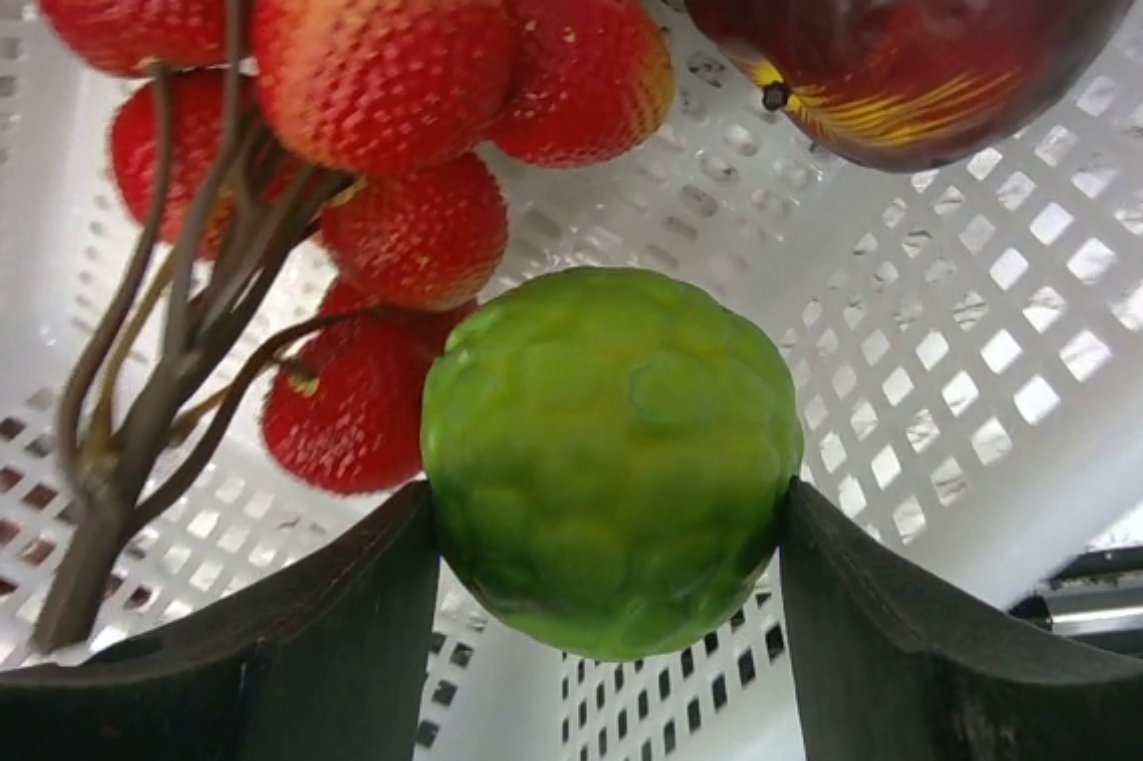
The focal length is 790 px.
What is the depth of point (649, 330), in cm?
12.4
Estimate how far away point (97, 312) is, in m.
0.251
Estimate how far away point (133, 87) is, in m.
0.208
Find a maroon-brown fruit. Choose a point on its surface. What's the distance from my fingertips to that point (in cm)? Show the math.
Where the fingertips would meet: at (615, 502), depth ≈ 14.9 cm
Maroon-brown fruit: at (904, 23), depth ≈ 11.5 cm
Forward = object depth − fingertip depth = 11.5 − 14.9 = -3.4 cm
Right of the fingertips ≈ 4.4 cm
Down from the fingertips ≈ -7.5 cm
Straight-line distance = √(forward² + right² + down²) = √((-3.4)² + 4.4² + (-7.5)²) = 9.3 cm
